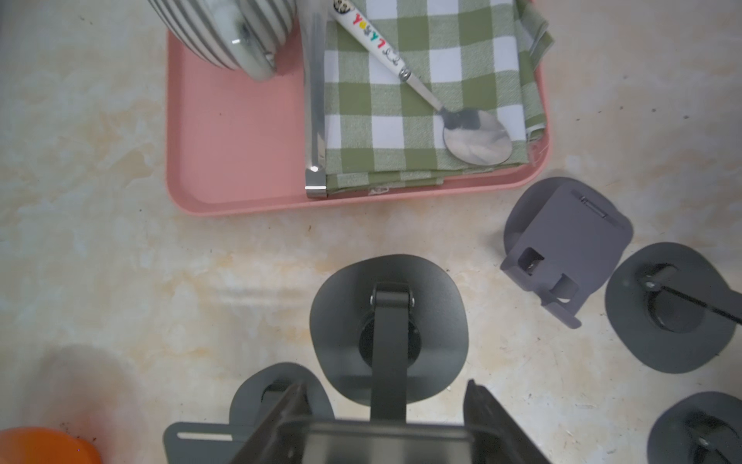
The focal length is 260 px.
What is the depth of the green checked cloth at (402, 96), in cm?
19.6
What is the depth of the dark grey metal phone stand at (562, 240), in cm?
17.7
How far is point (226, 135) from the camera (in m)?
0.222
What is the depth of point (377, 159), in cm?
19.4
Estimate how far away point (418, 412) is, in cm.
19.3
